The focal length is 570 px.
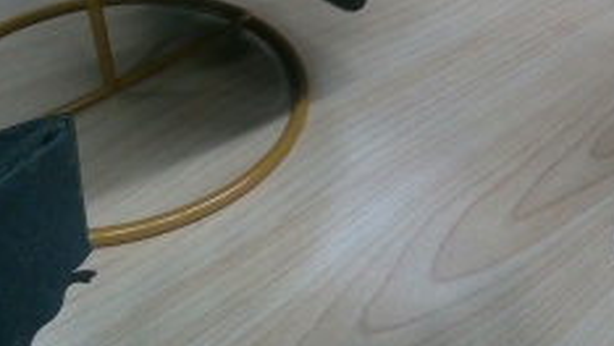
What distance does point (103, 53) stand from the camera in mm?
217

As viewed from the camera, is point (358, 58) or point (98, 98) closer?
point (98, 98)

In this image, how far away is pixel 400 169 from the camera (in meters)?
0.207

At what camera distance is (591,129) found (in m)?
0.225

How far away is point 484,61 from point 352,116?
0.075m

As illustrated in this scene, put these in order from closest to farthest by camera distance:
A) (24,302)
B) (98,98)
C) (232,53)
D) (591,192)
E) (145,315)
(24,302), (145,315), (591,192), (98,98), (232,53)

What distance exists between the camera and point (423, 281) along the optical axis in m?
0.173

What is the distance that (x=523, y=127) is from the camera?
0.225 meters

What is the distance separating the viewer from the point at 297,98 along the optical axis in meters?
0.229

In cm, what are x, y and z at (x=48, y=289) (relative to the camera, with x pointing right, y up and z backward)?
(-3.6, -1.6, -8.1)

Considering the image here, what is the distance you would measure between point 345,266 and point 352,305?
1.4 cm

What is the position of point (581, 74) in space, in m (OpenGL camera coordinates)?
(0.122, 0.044, -0.252)

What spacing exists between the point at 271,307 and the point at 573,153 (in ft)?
0.423

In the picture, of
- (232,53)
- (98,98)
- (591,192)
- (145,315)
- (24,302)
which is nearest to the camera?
(24,302)

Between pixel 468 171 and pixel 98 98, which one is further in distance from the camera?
pixel 98 98

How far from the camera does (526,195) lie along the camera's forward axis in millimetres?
199

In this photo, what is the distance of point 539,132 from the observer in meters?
0.223

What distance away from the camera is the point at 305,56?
25.6 cm

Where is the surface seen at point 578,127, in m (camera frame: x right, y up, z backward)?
(0.108, 0.019, -0.226)

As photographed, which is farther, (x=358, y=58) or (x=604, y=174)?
(x=358, y=58)

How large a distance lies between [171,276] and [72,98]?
10.1 cm

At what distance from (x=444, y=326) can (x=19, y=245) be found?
0.121 m

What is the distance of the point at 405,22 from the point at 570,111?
0.296 feet
